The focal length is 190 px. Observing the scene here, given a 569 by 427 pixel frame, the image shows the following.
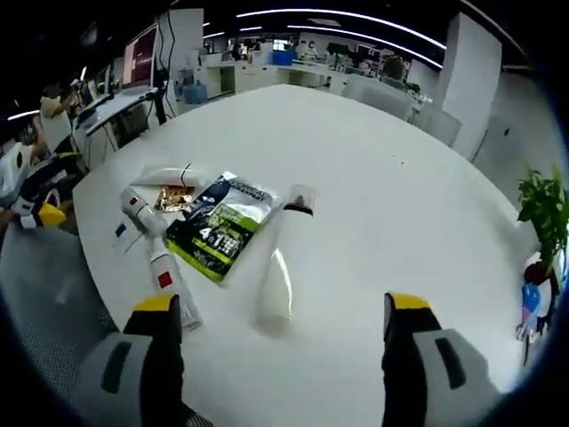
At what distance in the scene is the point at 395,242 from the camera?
240mm

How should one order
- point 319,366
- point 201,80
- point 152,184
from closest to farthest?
point 319,366 < point 152,184 < point 201,80

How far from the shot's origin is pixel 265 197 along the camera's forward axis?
0.28 metres

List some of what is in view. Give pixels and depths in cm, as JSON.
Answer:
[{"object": "long white tube", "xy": [280, 271], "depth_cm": 16.3}, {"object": "dark-and-green pouch", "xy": [218, 227], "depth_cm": 23.3}, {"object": "white worktop", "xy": [373, 178], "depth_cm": 33.8}]

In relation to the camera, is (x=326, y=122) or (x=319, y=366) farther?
(x=326, y=122)

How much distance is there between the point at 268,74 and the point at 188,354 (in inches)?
113.65

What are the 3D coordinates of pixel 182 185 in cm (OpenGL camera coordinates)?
(-16.2, 4.5, -27.2)

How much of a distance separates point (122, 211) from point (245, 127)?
35.3 cm

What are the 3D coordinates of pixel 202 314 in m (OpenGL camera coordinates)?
(-0.083, -0.106, -0.162)

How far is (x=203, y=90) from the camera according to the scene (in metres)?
2.61

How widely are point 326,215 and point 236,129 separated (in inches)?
13.17

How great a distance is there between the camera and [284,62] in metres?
2.12

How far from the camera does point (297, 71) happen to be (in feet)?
7.62

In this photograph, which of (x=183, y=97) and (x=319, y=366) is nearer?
(x=319, y=366)

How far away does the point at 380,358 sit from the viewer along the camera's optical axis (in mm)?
135

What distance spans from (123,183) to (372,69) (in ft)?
14.18

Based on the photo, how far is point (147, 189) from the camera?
27.6 centimetres

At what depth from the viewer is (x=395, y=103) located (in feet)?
2.79
